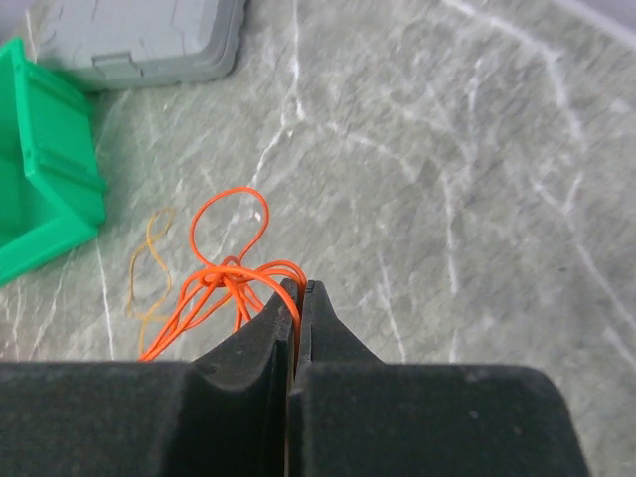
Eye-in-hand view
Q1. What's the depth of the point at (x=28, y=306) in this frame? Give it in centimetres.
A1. Roughly 39.7 cm.

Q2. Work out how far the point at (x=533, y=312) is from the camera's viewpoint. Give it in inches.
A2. It's roughly 10.2 in from the lens.

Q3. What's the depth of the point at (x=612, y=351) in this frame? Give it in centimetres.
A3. Maybe 24.1 cm.

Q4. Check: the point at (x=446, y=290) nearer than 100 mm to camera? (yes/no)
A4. No

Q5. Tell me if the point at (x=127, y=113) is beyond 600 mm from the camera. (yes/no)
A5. No

